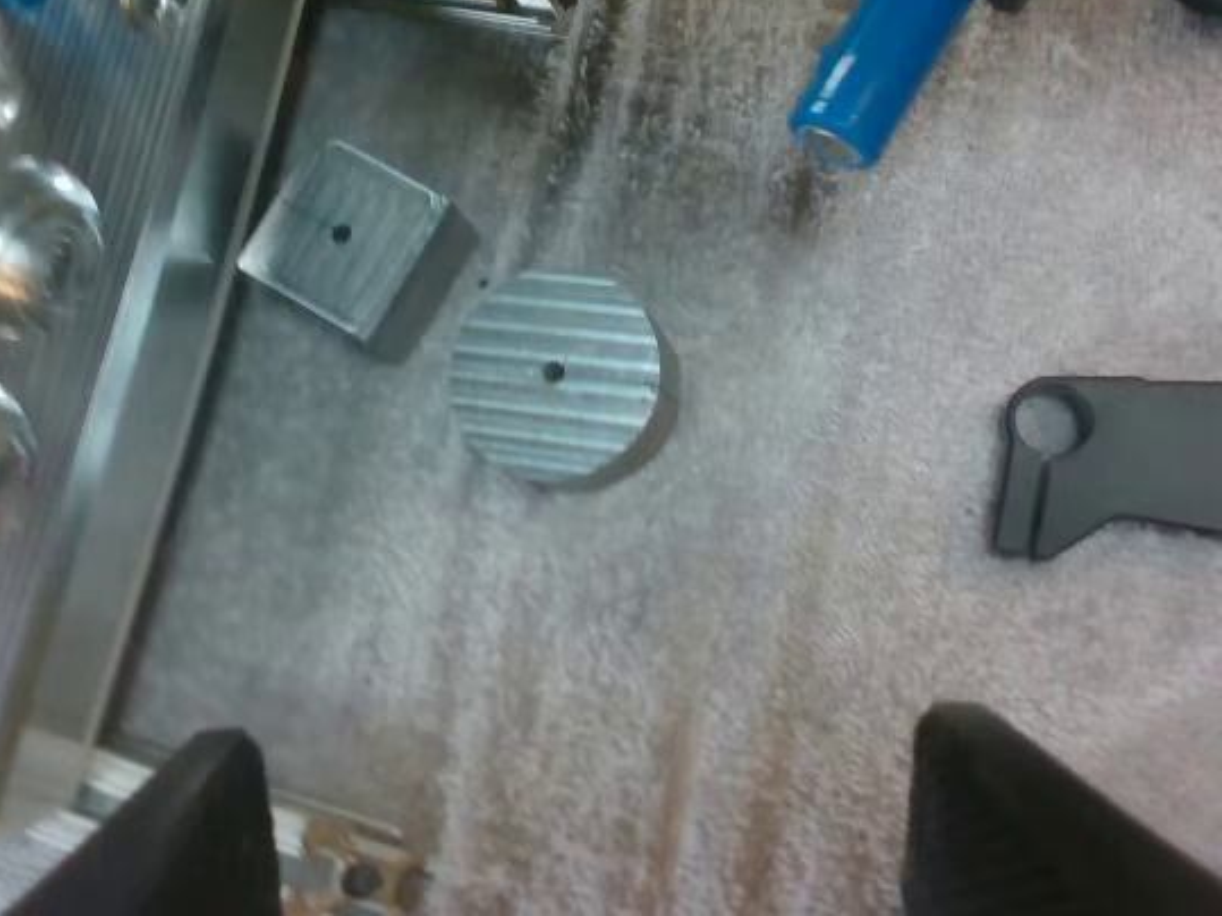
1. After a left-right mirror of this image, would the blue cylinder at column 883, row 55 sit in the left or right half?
Left
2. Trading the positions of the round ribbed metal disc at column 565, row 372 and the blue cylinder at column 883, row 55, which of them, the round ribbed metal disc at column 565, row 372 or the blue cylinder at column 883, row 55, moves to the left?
The blue cylinder
